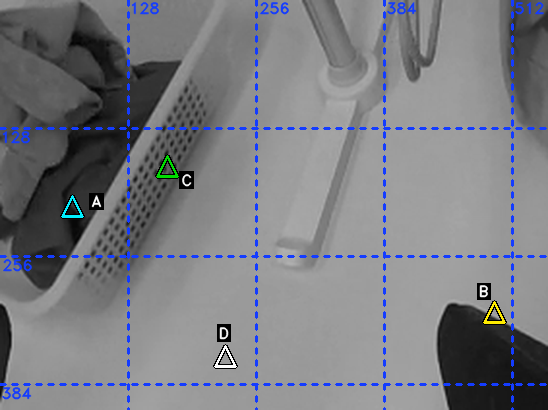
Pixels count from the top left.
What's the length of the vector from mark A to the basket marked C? Roughly 0.093 m
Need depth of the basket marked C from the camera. Roughly 0.689 m
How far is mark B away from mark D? Roughly 0.212 m
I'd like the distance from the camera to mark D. Roughly 0.614 m
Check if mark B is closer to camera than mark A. Yes
